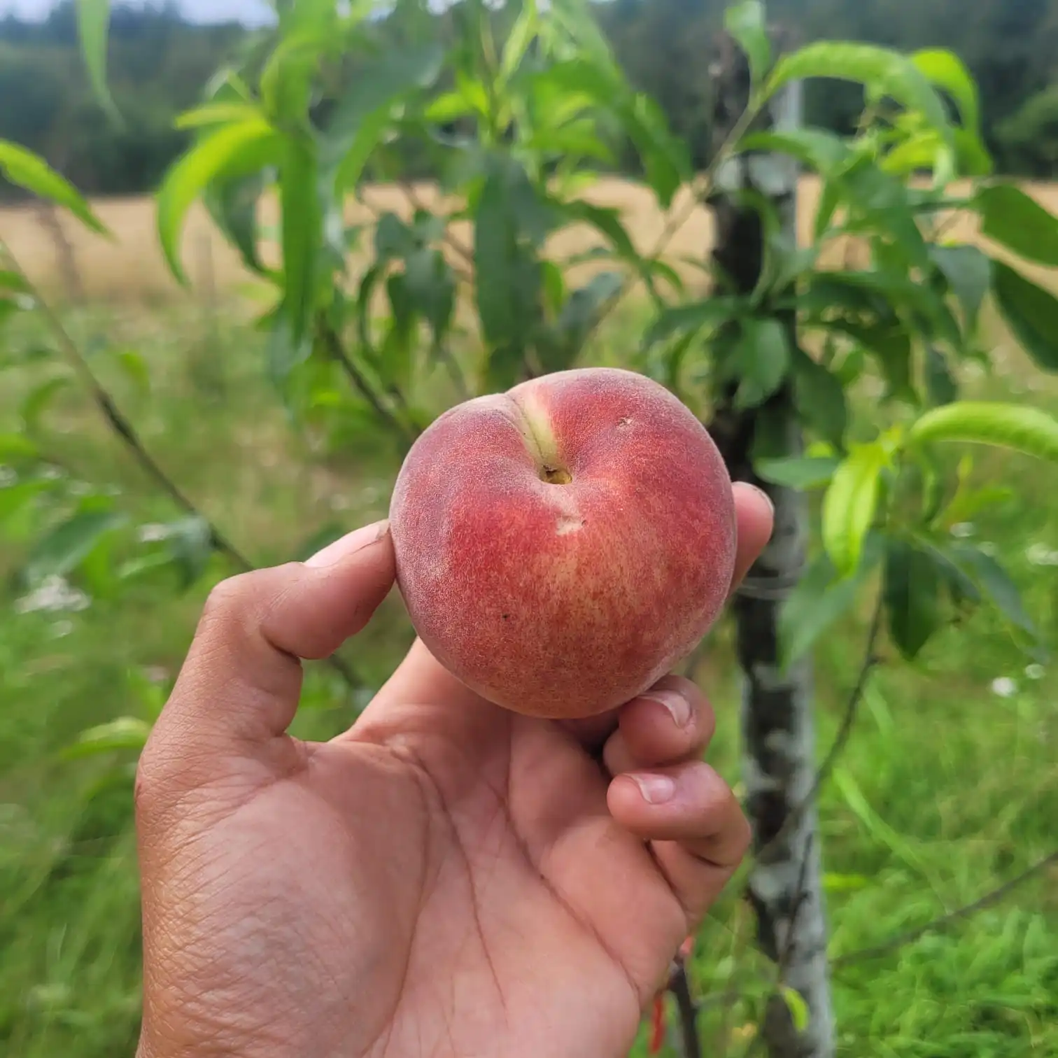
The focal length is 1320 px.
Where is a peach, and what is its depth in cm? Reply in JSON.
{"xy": [565, 539], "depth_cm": 24.3}
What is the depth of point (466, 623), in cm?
24.9
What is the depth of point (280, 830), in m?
0.277
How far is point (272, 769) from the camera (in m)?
0.283
